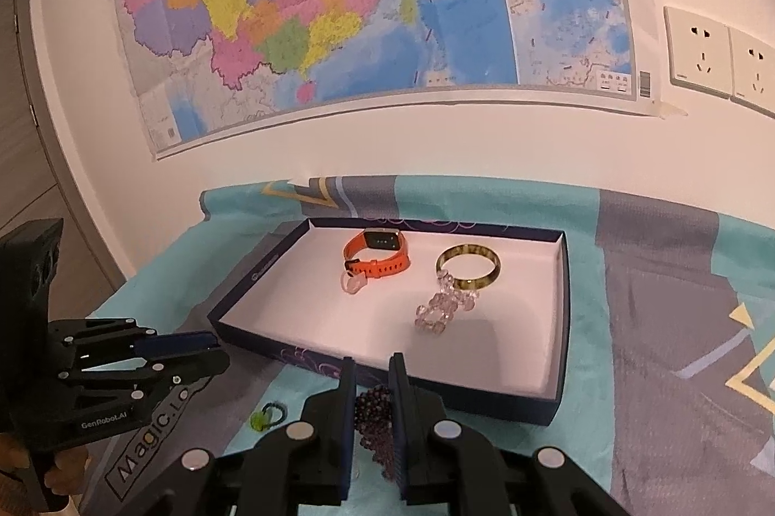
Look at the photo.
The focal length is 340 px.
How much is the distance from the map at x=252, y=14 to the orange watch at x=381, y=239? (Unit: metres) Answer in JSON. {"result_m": 0.387}
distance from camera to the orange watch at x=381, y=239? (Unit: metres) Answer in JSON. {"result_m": 0.364}
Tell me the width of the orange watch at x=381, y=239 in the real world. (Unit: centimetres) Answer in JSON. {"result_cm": 7.1}
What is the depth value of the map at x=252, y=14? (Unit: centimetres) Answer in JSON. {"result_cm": 34.7}
